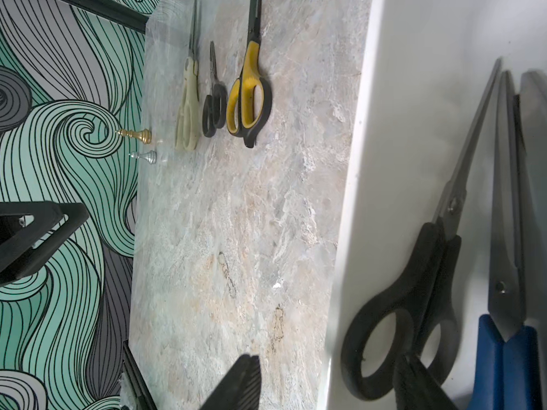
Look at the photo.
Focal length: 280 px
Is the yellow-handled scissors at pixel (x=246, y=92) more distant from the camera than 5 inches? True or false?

true

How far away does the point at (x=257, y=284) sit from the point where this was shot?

10.1 inches.

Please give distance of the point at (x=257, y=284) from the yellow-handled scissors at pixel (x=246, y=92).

Roughly 6.6 inches in a straight line.

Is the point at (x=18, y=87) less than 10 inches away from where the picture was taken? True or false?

false

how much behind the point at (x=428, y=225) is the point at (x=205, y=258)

Something like 9.9 inches.

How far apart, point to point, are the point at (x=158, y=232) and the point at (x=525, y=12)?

20.9 inches

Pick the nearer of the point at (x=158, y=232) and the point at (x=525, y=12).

The point at (x=525, y=12) is closer to the camera.

